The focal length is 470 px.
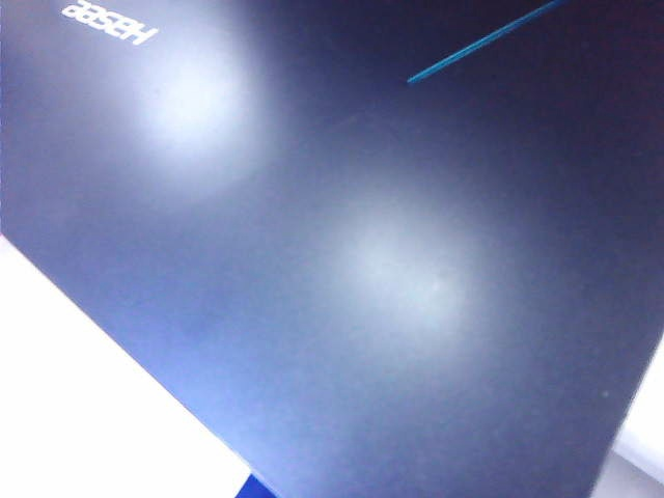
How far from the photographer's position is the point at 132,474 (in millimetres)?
181

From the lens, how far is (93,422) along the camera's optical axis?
195 millimetres

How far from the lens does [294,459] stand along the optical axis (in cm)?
8.2

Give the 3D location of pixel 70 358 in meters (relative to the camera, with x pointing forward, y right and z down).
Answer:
(0.212, -0.120, 0.050)

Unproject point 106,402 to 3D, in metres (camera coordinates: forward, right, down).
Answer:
(0.199, -0.097, 0.065)

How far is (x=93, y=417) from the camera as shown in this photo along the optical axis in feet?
0.644

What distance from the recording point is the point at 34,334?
22.2 cm

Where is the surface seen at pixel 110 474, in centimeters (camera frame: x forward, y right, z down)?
(18.3, -8.8, 8.8)

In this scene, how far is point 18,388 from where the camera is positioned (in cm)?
20.9

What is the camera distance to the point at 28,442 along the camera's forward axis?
0.195m

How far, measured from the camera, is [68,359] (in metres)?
0.212

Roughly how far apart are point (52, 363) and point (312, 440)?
0.586 ft

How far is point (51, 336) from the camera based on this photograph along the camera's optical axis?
0.220 meters

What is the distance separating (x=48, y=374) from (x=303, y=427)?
17.6 cm
